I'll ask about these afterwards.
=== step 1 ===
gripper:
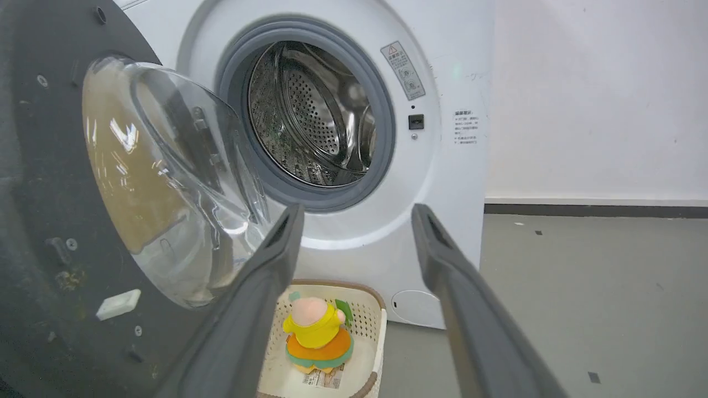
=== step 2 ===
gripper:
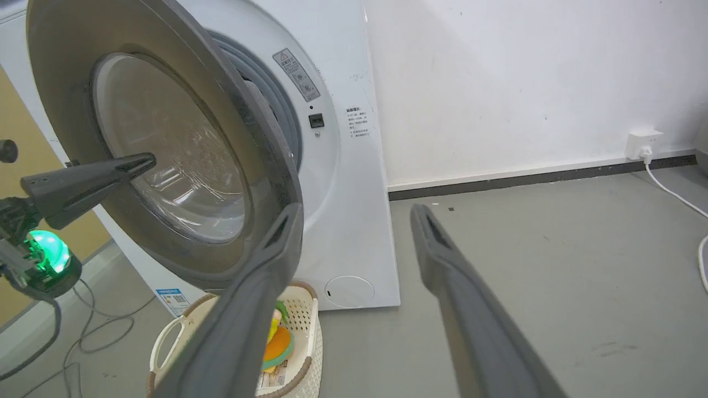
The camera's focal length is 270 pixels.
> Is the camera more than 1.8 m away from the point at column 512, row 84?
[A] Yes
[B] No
B
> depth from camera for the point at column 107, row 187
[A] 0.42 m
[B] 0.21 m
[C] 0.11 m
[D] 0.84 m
B
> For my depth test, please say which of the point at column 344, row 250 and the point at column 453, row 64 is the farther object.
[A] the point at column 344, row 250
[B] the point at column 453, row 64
B
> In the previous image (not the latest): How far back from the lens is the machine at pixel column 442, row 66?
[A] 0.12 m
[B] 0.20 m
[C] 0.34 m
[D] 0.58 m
C
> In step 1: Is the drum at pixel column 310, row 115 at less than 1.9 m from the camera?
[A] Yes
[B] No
A
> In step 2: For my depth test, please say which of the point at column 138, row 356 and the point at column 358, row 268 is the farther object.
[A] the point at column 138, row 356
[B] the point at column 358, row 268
A
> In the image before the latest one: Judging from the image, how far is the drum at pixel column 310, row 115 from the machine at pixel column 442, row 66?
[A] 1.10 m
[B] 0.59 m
B
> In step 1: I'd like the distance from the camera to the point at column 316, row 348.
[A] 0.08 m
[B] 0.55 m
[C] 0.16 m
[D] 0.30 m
B
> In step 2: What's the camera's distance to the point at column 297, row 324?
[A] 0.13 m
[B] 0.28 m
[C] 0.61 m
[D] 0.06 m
C
